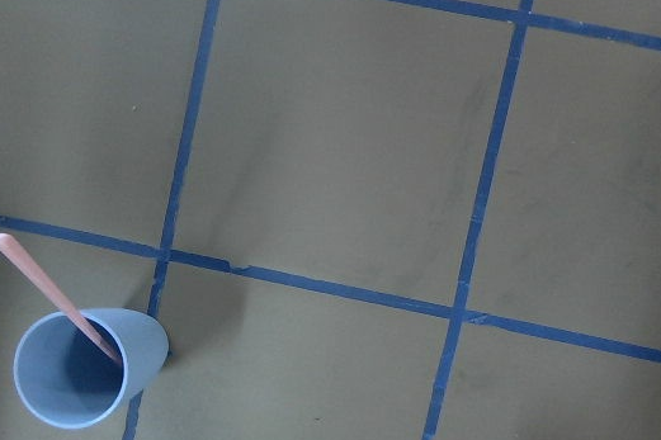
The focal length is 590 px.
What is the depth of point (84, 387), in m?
0.45
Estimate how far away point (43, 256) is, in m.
0.49
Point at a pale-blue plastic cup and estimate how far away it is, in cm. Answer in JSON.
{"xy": [70, 384], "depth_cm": 43.8}
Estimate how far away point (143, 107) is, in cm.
48.0
